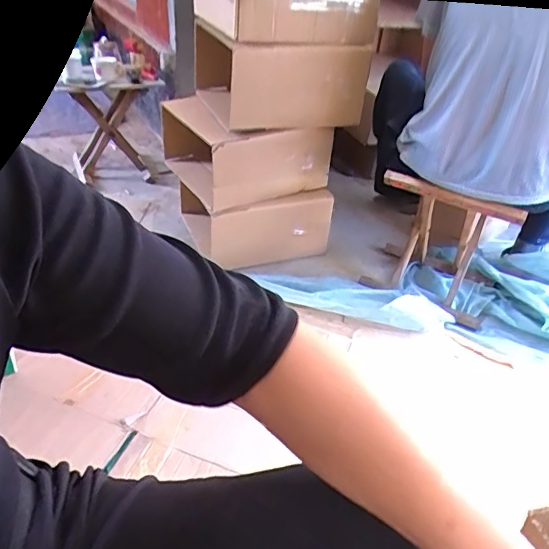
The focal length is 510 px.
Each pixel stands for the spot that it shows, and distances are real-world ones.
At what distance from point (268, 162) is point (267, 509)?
1.04 metres

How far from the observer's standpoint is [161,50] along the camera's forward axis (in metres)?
1.94

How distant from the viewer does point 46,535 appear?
1.237ft

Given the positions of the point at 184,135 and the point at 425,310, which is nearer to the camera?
the point at 425,310

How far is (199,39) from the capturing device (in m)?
1.35

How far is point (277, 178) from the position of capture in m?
1.34

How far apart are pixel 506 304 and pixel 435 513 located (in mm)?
1234

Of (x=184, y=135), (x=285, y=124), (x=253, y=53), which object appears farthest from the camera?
(x=184, y=135)

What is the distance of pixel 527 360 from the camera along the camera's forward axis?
1230mm

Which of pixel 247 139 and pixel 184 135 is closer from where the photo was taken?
pixel 247 139

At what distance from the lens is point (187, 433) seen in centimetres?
92.3

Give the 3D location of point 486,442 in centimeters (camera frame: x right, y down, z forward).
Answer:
(52.9, 41.8, 127.1)

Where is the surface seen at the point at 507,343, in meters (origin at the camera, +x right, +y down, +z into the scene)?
(0.570, 0.168, 1.250)

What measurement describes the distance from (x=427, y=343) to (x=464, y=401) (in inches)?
6.80

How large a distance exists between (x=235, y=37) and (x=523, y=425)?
1.15m

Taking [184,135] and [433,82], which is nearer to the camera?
[433,82]

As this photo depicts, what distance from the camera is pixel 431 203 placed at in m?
1.24

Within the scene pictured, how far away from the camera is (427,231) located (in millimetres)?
1355

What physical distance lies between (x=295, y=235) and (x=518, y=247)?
696 millimetres

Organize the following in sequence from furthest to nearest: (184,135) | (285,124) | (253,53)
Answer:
(184,135) → (285,124) → (253,53)

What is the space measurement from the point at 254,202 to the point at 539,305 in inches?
30.38

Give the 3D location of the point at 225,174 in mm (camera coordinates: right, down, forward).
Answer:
(-124, -255, 1294)

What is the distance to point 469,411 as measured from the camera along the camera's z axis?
49.43 inches
